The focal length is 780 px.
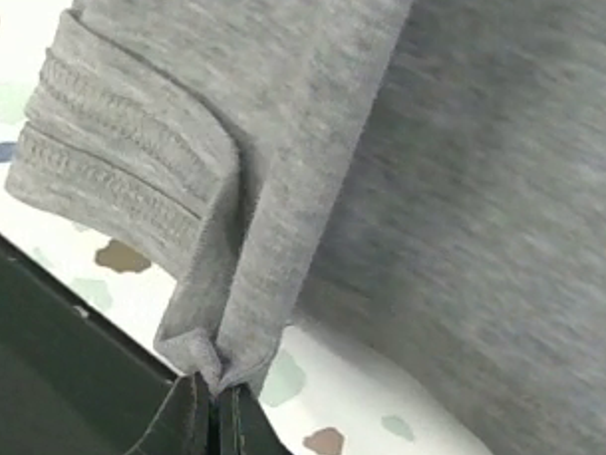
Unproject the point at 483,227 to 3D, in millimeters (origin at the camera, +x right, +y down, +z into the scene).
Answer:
(38, 0, 170)

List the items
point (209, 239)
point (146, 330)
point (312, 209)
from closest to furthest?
1. point (312, 209)
2. point (209, 239)
3. point (146, 330)

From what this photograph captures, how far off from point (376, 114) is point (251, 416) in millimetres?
80

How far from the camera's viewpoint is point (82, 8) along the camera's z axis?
19.1 centimetres

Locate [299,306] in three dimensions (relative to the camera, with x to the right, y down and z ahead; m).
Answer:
(-0.001, 0.019, 0.190)

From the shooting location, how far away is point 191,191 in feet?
0.62

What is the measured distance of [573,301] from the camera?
16.6 centimetres

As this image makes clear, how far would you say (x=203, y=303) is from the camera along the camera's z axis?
18.2 centimetres

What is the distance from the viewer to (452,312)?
0.18 m

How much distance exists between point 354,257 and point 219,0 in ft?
0.21

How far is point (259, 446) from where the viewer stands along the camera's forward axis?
0.10 meters

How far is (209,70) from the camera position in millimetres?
183

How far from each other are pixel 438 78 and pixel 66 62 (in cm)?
9.1

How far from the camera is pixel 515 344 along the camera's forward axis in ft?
0.56

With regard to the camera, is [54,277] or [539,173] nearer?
[539,173]

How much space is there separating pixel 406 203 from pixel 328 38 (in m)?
0.04

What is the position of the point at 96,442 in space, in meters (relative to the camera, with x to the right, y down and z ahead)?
(-0.061, 0.063, 0.221)

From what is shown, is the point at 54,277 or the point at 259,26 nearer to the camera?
the point at 259,26

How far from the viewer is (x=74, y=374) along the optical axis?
0.717 feet

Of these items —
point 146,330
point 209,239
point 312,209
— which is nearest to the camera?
point 312,209

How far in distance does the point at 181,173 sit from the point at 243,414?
0.276 feet

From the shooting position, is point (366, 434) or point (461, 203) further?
point (366, 434)

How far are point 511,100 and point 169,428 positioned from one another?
0.10 m
